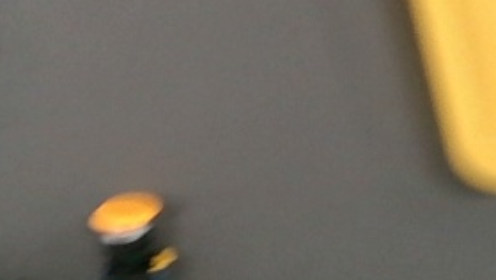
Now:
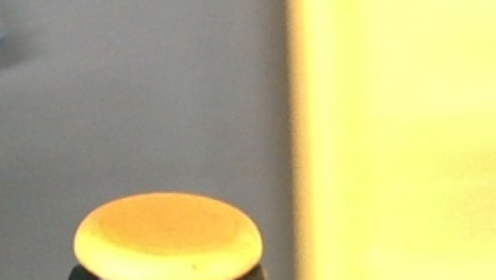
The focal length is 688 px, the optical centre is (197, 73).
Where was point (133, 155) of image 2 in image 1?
[249, 12]
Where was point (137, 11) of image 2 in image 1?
out of view
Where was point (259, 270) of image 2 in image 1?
on the gripper
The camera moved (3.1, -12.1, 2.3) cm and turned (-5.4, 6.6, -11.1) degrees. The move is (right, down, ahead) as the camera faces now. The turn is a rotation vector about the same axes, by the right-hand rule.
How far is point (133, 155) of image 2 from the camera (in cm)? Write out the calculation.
Same point in image 1: (249, 12)
Lens distortion: small
Corrected for the turn = (249, 12) rotated by (5.4, -6.6, 11.1) degrees = (187, -50)
Shift in y = -50 - 155 = -205 px
Pixels from centre = -50 - 73 = -123 px
Depth = (focal length × move down - pixels from centre × move ahead) / shift = (688 × (-12.1) - (-123) × 2.3) / (-205) = (-8324.8 - (-282.9)) / (-205) = -8041.9 / (-205) = 39.2 cm
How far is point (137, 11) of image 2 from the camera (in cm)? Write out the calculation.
Same point in image 1: out of view, so can't triangulate
Depth ≈ 37.3 cm
